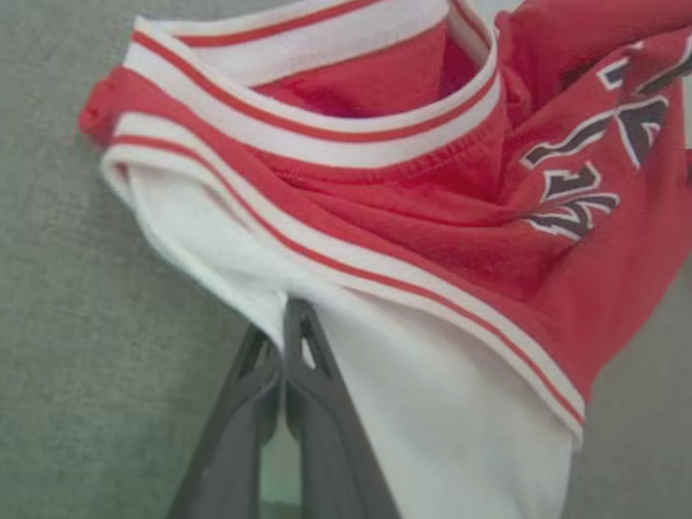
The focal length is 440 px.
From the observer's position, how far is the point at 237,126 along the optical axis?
127mm

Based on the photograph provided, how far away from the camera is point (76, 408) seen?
89 mm

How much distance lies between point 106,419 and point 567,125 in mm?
198

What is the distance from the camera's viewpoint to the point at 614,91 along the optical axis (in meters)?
0.197

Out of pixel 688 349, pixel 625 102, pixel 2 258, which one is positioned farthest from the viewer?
pixel 688 349

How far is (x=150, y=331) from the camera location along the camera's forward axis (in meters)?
0.104

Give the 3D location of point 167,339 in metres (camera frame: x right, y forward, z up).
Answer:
(-0.047, 0.106, -0.021)

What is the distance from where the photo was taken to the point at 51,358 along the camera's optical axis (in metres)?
0.089

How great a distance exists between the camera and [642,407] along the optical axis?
7.60 inches

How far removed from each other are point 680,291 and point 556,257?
144mm

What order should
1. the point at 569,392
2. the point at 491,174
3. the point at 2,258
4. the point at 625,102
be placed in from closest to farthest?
the point at 2,258 < the point at 569,392 < the point at 491,174 < the point at 625,102

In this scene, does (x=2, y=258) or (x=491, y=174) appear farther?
(x=491, y=174)

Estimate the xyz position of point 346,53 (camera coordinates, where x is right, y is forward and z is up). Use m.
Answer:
(0.000, 0.155, 0.071)

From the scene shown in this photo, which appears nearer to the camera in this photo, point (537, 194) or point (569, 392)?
point (569, 392)

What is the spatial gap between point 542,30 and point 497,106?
67 millimetres

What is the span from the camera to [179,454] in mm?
98

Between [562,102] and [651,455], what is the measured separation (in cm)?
14.9

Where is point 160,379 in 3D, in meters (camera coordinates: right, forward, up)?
(-0.047, 0.101, -0.031)

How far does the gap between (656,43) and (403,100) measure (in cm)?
11.3

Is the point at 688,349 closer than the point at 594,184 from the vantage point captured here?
No

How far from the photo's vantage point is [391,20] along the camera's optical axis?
164mm

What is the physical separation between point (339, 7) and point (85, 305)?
0.131 meters

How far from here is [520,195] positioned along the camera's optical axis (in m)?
0.176
